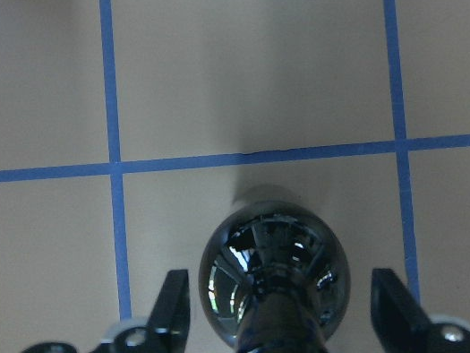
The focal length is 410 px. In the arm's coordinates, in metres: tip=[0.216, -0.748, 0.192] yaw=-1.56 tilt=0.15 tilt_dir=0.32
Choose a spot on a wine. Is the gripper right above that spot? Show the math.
Wine: at (274, 268)
Spot straight below the gripper: (277, 270)
Error right in the picture ≈ -0.001 m
Error up in the picture ≈ 0.000 m
Picture right, in the arm's axes = (cos(yaw), sin(yaw)) = (cos(-1.56), sin(-1.56)) = (0.011, -1.000)
Picture up, in the arm's axes = (-sin(yaw), cos(yaw)) = (1.000, 0.011)
Move = error right × picture right + error up × picture up = -0.001 × (0.011, -1.000) + 0.000 × (1.000, 0.011) = (0.000, 0.001) m
Goal = tip + move = (0.216, -0.748) + (0.000, 0.001) = (0.216, -0.747) m
Length of the move = √(0.000² + 0.001²) = 0.001 m
Lined up (within 0.02 m)? 0.001 < 0.02, so yes
